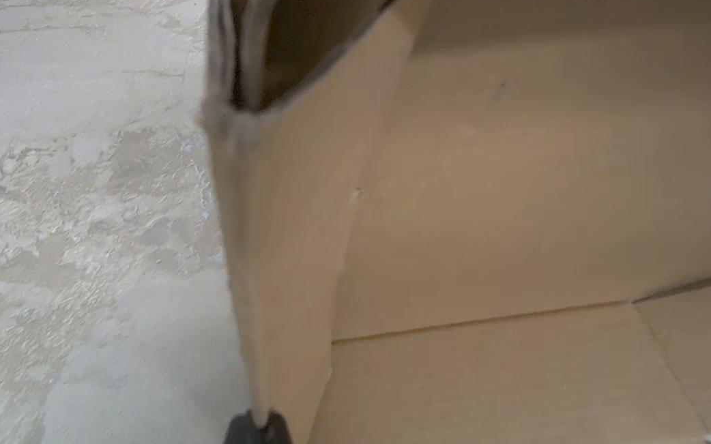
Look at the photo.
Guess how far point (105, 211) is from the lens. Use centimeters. Around 20.0 centimeters.
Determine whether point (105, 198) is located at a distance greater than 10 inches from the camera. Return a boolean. False
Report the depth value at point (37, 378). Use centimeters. Approximately 16.3 centimeters.
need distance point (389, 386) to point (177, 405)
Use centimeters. About 8.0 centimeters.
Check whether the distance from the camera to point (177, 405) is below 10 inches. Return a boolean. True
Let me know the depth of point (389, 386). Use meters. Roughly 0.181 meters.
